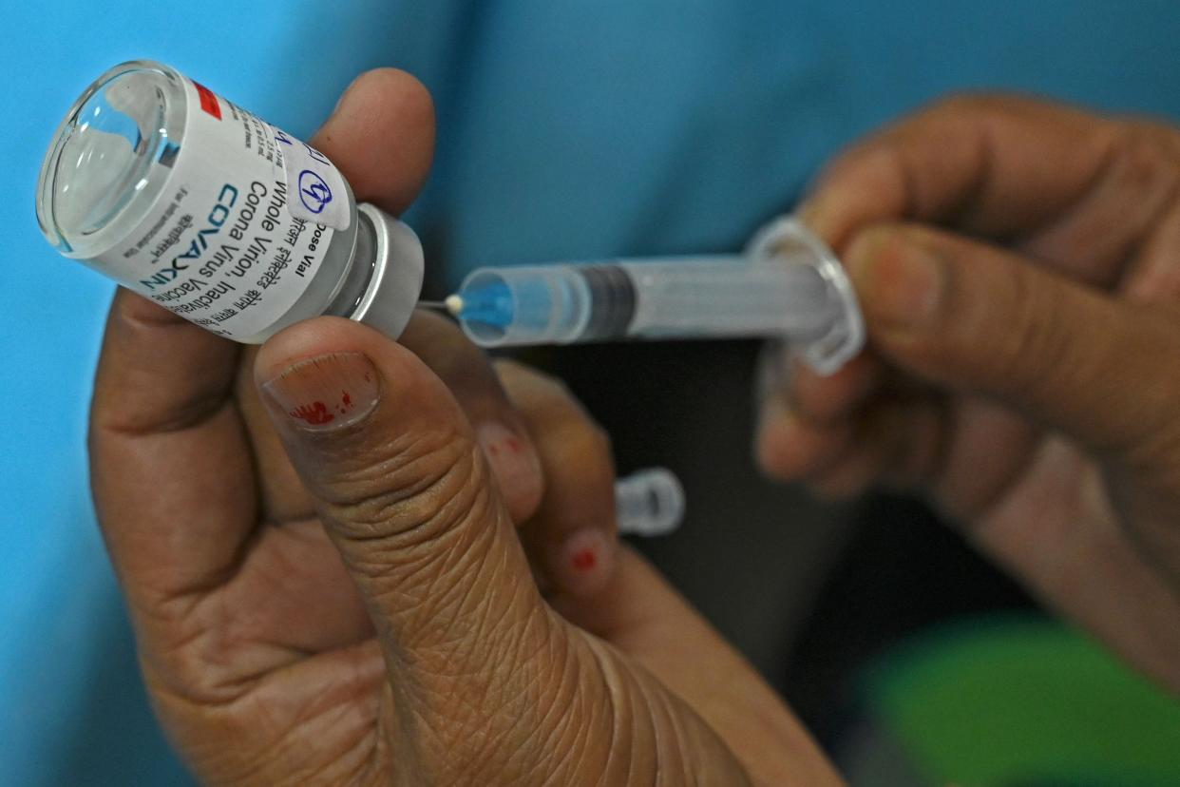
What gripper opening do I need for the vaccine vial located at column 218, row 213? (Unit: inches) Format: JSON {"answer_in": 0.9}
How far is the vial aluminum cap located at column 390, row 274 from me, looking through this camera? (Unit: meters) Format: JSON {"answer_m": 0.189}
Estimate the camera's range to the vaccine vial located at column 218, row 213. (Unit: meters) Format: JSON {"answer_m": 0.164}
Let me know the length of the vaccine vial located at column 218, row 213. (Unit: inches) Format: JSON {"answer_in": 1.7}
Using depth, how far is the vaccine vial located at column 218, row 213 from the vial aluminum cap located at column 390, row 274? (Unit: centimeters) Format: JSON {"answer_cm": 2.9}
